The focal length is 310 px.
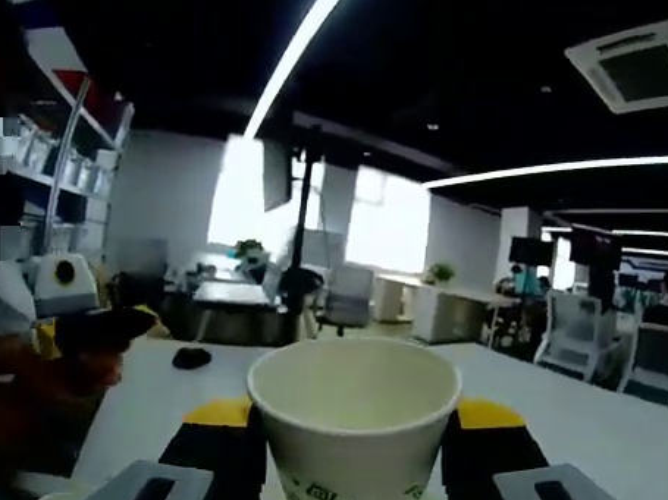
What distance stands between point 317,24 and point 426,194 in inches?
193.87

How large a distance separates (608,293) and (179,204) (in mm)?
5366

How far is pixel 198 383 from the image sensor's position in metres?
0.528

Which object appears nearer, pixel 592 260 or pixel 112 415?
pixel 112 415

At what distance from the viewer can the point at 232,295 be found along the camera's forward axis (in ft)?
3.111

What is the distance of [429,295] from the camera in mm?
4041

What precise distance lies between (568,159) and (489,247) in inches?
146.90

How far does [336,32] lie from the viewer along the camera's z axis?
222.3 cm

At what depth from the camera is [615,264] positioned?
6.316 ft

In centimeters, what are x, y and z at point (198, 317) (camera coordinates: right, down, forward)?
(-103.7, 50.8, 218.4)

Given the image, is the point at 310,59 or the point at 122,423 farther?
the point at 310,59

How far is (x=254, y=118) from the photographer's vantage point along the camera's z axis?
3668 millimetres

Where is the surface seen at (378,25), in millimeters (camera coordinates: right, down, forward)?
(328, -1818, 2015)

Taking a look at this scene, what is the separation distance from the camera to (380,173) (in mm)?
5825

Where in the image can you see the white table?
(629, 461)

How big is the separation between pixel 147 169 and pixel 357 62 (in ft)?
12.057

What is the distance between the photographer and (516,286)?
11.298 feet
